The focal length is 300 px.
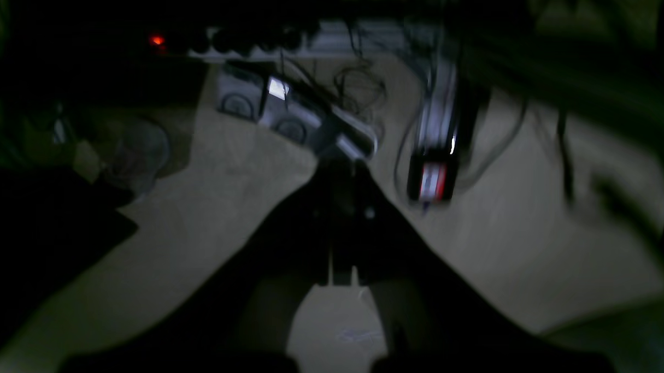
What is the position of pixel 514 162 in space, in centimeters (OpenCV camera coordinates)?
(42.2, -5.5, 67.4)

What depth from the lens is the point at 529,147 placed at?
654mm

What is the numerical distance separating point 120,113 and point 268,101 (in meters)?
0.321

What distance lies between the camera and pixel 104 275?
2.862 ft

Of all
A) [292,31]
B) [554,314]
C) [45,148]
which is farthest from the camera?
[554,314]

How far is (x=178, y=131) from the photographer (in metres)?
0.658

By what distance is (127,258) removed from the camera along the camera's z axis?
840 millimetres

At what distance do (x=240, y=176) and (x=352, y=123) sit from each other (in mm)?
302

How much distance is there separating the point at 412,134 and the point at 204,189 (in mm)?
507

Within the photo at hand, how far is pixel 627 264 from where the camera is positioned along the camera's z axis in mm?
800

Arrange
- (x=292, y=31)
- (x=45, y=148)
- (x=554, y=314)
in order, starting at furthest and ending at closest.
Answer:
1. (x=554, y=314)
2. (x=45, y=148)
3. (x=292, y=31)

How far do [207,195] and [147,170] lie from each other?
140 mm

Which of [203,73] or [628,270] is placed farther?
[628,270]

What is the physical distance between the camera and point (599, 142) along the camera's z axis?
639mm

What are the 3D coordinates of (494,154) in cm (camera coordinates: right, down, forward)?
(36.9, -7.3, 66.6)

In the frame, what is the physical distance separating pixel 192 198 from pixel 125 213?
18.7 centimetres

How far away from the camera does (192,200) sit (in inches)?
29.56

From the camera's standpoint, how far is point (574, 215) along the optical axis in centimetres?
73.4

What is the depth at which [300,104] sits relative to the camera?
0.580m

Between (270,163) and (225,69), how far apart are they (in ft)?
0.736

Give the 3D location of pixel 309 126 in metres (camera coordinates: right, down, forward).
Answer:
(-0.046, -0.120, 0.603)

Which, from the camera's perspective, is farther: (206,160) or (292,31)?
(206,160)

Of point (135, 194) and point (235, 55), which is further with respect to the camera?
point (135, 194)
